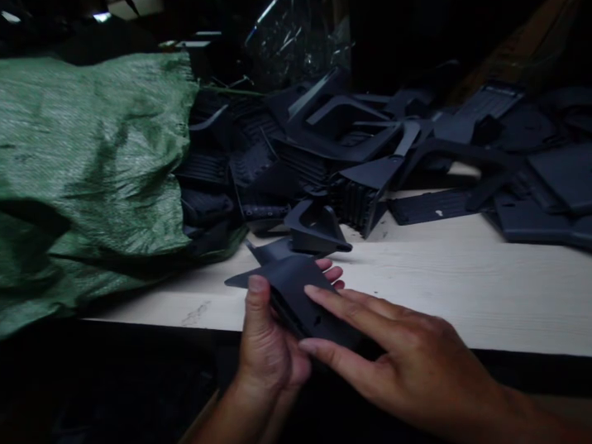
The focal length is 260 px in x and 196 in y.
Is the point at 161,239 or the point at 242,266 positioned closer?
the point at 161,239

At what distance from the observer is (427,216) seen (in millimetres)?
440

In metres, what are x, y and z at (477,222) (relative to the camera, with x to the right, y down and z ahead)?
(0.274, 0.004, 0.412)

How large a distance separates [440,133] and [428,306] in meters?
0.388

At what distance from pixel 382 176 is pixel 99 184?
32.8 centimetres

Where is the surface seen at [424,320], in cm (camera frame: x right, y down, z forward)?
(9.6, 9.8, 19.3)

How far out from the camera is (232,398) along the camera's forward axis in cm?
20.2

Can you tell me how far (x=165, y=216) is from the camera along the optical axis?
0.332 meters

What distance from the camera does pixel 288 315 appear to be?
21.9cm

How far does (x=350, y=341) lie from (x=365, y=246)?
0.744ft

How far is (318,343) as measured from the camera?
0.208 m

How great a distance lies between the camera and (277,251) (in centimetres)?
41.1

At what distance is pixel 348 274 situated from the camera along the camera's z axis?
1.293 feet

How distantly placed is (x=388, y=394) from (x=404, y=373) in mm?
22

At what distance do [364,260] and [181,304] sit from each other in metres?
0.304

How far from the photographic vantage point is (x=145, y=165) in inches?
12.60

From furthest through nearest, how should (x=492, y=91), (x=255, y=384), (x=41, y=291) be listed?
(x=492, y=91) > (x=41, y=291) > (x=255, y=384)

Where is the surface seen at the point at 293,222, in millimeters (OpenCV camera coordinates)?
(-4, 1, 360)

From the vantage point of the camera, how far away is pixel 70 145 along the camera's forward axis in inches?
11.56

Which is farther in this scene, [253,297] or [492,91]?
[492,91]

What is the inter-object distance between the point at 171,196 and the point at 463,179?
477mm

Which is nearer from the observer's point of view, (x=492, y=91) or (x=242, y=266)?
(x=242, y=266)

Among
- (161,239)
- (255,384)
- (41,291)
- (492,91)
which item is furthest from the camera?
(492,91)
